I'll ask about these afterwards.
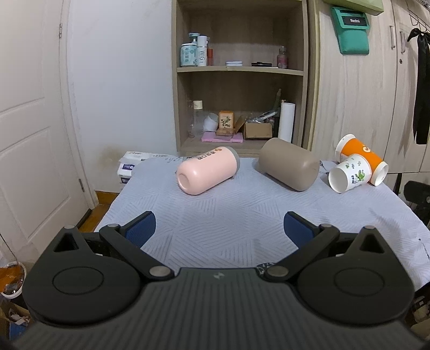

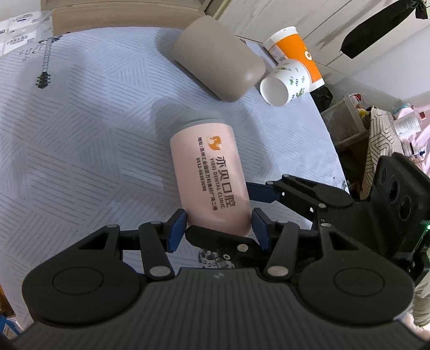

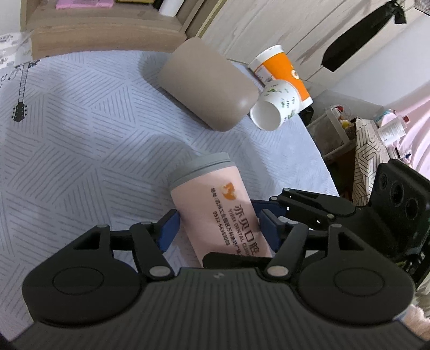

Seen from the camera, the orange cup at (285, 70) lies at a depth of 334 mm.
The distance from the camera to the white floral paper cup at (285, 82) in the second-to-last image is 260 mm.
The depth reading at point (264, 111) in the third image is 286 mm.
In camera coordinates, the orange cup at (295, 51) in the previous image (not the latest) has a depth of 314 mm.
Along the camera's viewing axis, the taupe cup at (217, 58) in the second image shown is 196 mm out.
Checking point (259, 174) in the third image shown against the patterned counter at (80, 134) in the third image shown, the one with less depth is the patterned counter at (80, 134) in the third image shown.
